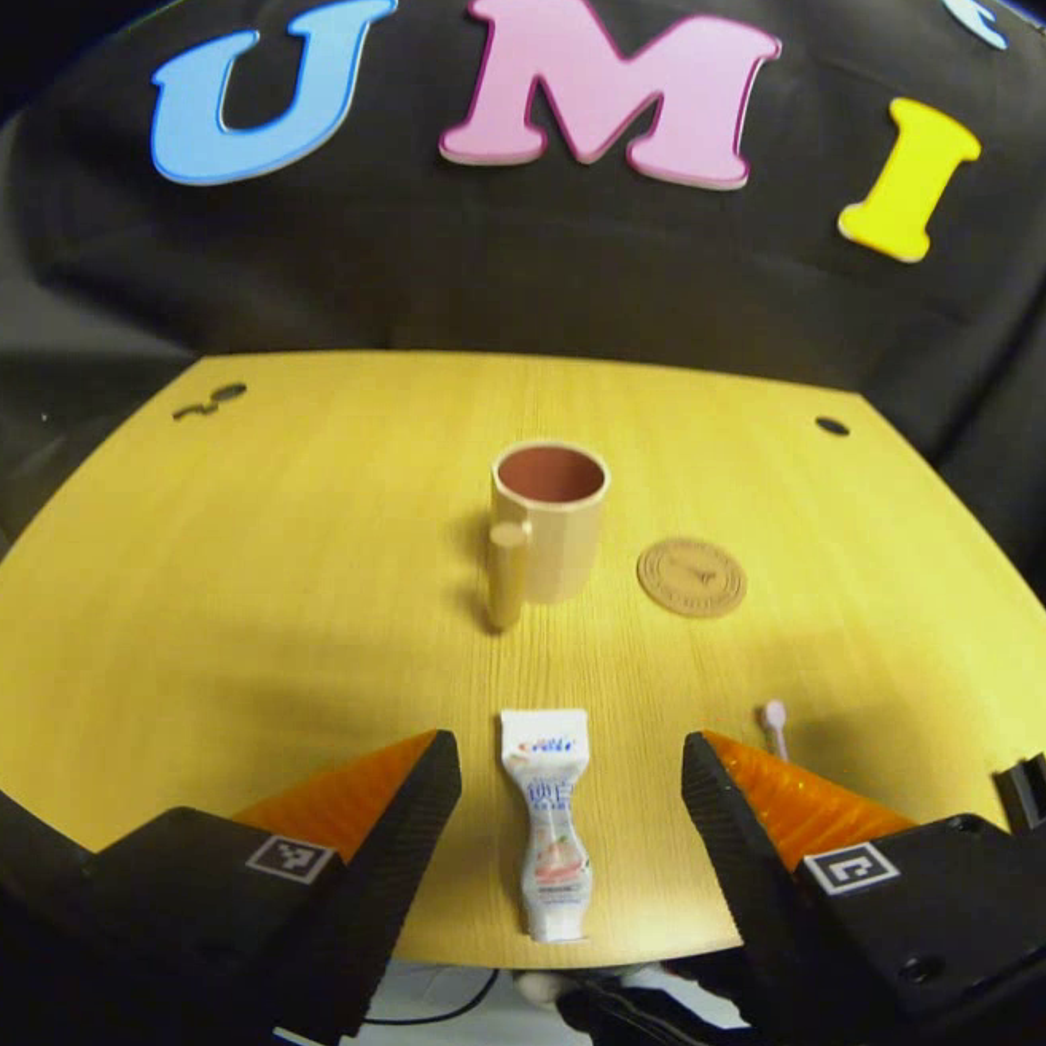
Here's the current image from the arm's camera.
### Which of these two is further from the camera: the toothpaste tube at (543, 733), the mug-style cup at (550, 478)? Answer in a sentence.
Of the toothpaste tube at (543, 733) and the mug-style cup at (550, 478), the more remote from the camera is the mug-style cup.

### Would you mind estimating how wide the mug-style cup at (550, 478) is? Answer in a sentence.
The estimated width of the mug-style cup at (550, 478) is 2.7 inches.

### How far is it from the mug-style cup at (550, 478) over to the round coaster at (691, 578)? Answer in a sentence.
The distance separating the mug-style cup at (550, 478) and the round coaster at (691, 578) is roughly 5.7 inches.

